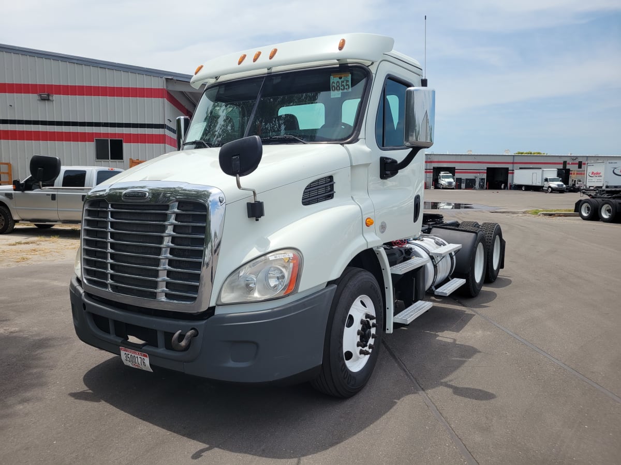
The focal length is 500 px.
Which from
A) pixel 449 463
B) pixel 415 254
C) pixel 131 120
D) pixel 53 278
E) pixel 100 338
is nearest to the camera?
pixel 449 463

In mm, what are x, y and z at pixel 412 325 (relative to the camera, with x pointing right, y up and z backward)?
(1221, -1116, -6004)

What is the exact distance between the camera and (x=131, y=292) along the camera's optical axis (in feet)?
11.6

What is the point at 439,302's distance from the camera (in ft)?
23.7

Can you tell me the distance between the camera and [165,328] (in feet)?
10.8

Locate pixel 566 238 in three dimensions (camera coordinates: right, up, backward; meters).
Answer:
(7.32, -0.19, -14.38)

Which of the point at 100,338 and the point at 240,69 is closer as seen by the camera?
the point at 100,338

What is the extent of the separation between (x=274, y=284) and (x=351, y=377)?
1131mm

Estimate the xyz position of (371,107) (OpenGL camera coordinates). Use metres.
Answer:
(0.53, 1.08, -4.31)

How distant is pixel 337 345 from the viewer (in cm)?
362

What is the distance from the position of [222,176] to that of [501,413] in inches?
106

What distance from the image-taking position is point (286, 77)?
178 inches

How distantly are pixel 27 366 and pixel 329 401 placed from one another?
2.81 metres

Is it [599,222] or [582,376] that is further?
[599,222]

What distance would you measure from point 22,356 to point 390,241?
3.67m

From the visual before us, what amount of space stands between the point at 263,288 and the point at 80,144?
64.3ft

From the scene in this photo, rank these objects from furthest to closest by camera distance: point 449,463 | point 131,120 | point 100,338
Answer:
point 131,120
point 100,338
point 449,463

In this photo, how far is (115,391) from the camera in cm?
404

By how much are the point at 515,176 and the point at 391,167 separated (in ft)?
204

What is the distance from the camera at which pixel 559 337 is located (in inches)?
220

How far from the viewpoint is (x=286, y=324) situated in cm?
323

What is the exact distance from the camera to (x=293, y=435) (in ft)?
11.2
